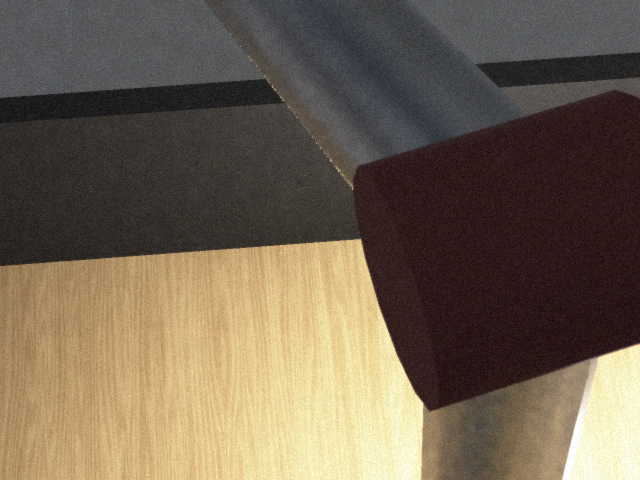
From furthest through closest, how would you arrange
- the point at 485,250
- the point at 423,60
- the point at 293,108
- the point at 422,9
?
1. the point at 422,9
2. the point at 293,108
3. the point at 423,60
4. the point at 485,250

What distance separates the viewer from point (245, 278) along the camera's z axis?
1.188 meters

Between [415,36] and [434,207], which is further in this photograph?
[415,36]

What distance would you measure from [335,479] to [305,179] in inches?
9.22

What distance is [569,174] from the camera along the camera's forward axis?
1.362 feet

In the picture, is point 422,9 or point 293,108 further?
point 422,9

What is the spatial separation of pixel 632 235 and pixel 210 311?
78.7 cm

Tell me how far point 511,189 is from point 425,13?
196.4 centimetres

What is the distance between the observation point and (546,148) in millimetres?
422

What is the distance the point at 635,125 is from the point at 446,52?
8.6cm

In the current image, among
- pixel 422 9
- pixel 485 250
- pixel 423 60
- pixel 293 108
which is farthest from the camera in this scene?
pixel 422 9

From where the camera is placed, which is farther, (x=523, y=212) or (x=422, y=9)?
(x=422, y=9)

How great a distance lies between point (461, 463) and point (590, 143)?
15.5 centimetres

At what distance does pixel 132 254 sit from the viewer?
46.99 inches

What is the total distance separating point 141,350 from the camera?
3.816 feet

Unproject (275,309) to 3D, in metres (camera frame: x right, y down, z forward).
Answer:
(-0.036, 0.057, 1.177)

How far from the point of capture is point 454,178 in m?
0.418

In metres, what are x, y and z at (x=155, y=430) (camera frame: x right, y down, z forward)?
(-0.129, 0.150, 1.136)

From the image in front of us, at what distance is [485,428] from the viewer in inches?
19.40

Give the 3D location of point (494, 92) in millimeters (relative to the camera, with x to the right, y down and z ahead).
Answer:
(57, -48, 471)

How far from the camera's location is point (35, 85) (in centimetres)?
228.9

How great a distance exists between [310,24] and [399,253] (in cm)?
13.1

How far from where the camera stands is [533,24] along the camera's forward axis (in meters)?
2.332
